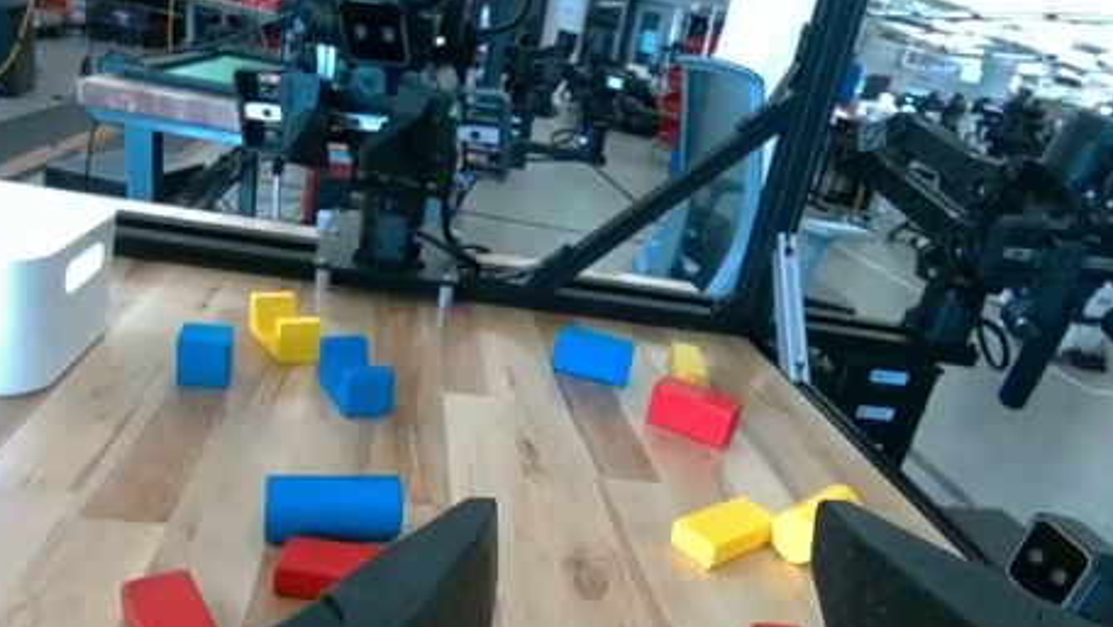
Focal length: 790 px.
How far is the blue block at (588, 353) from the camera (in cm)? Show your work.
Physical size ≈ 6.3 cm
Endpoints: (555, 346), (630, 364)
Size in pixels = √((630 − 555)² + (364 − 346)²) = 77 px
Depth = focal length × physical size / size in pixels = 790 × 6.3 / 77 = 64.6 cm
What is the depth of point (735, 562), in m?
0.437
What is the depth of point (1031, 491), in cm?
273.1
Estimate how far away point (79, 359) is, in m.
0.491
